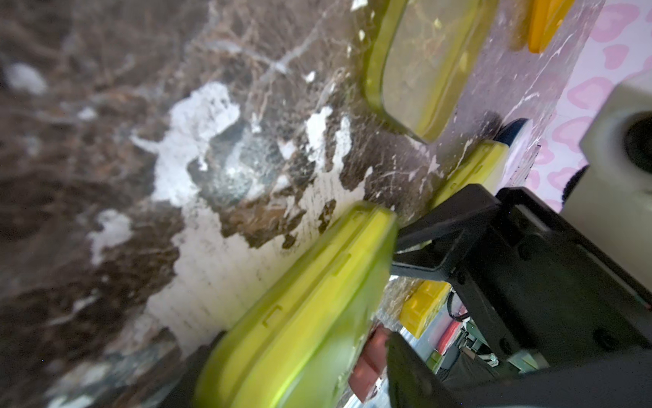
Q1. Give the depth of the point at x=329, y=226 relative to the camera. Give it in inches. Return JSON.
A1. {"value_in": 4.5}

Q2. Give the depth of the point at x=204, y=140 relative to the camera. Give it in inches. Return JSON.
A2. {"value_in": 2.3}

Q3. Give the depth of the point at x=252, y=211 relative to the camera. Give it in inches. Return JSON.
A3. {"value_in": 3.1}

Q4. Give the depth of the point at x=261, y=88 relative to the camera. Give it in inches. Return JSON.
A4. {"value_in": 2.5}

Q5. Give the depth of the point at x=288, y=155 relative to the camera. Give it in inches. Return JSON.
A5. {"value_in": 3.1}

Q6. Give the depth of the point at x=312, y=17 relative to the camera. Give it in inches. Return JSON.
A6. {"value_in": 2.6}

